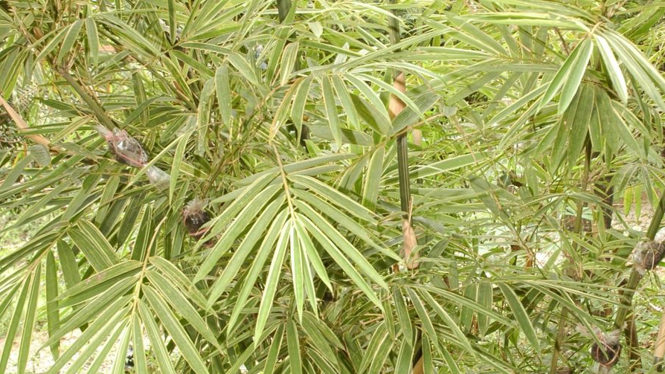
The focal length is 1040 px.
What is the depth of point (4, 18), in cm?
188.1
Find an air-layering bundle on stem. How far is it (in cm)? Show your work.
Pixel: (133, 155)
Edge pixels: (97, 124), (167, 186)
Apparent span = sqrt((167 - 97)^2 + (186 - 124)^2) = 94 px
True span: about 17.3 cm
Depth = focal length * true span / apparent span = 1040 * 17.3 / 94 = 191.4 cm
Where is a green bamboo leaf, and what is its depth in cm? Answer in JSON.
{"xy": [166, 366], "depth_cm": 169.3}
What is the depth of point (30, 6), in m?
1.903
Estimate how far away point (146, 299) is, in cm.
178.3
